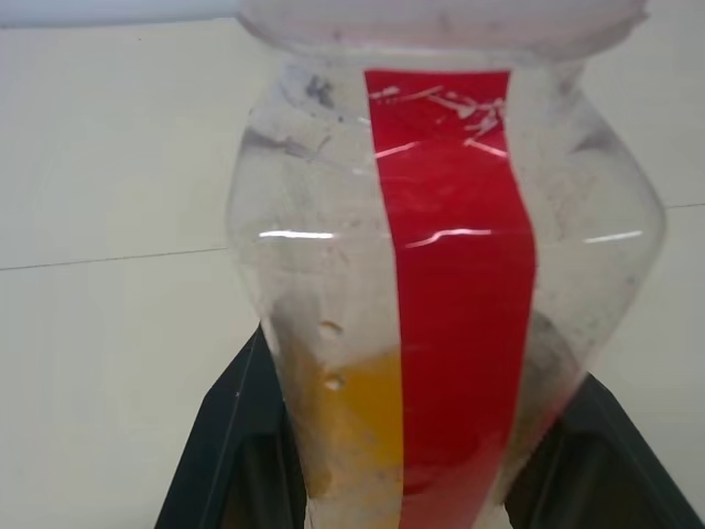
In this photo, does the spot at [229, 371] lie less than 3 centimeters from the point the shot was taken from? nope
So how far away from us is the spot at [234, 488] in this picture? About 5.7 centimeters.
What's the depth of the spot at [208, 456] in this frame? About 5.8 centimeters.
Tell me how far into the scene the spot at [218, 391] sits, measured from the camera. Maybe 6.8 centimeters.
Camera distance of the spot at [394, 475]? The spot at [394, 475] sits about 6.2 centimeters away.
